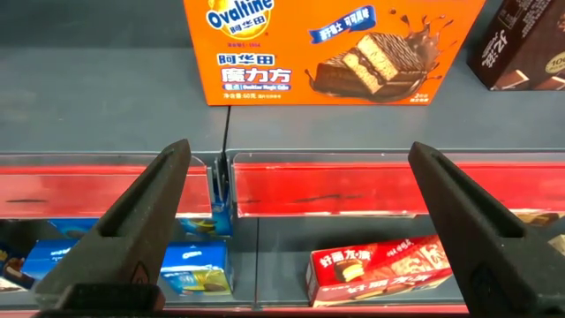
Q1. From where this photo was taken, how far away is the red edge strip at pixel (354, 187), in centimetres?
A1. 19.3 cm

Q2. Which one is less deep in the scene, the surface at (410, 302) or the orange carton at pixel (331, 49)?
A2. the orange carton at pixel (331, 49)

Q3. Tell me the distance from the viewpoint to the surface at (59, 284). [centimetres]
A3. 6.1 cm

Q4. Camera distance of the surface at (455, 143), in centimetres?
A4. 19.7 cm

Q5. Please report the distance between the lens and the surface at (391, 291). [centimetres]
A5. 45.5 cm

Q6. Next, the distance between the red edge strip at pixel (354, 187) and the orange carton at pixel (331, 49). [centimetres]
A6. 9.1 cm

